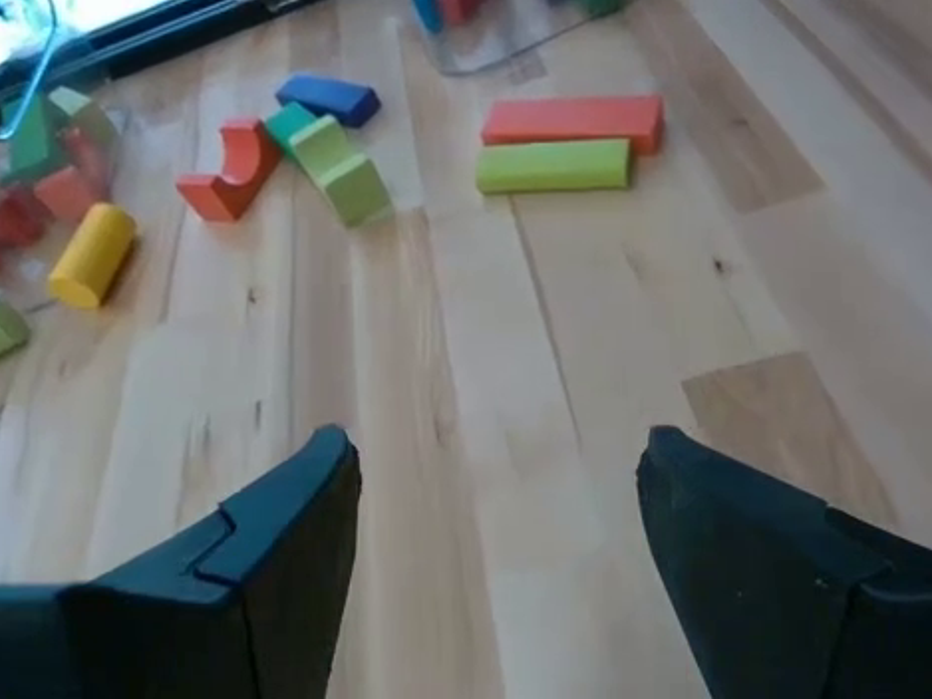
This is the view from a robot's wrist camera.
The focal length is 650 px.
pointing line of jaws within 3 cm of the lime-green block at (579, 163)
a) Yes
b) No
b)
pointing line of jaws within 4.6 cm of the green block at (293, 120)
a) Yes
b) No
b)
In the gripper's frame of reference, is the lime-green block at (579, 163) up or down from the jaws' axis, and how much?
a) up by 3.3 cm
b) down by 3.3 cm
a)
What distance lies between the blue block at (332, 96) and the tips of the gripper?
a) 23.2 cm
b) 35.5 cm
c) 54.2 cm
b)
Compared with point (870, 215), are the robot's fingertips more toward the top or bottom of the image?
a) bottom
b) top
a)
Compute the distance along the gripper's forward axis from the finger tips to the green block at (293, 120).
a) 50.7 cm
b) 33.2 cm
b)
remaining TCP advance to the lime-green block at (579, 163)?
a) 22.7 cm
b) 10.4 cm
a)
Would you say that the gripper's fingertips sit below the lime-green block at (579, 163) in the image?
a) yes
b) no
a)
